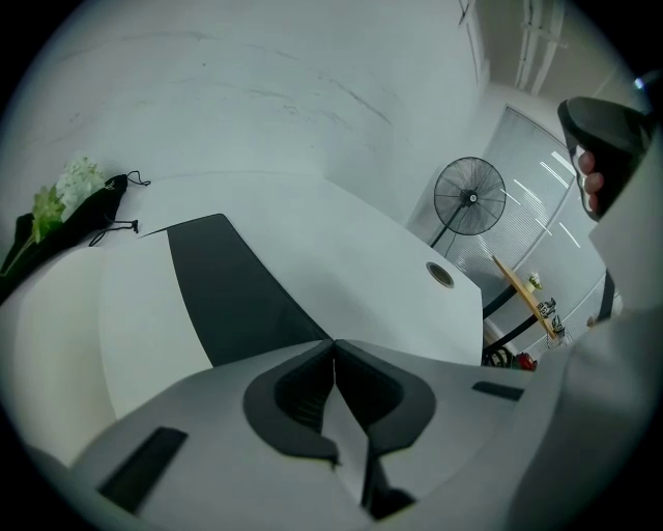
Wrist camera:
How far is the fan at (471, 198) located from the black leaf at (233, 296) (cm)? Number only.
203.9
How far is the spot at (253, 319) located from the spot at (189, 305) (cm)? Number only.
5.4
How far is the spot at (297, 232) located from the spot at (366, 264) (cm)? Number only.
10.7
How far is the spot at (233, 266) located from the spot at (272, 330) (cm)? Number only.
7.3
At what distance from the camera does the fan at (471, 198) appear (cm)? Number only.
123.4
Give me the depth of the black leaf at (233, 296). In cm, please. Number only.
11.6
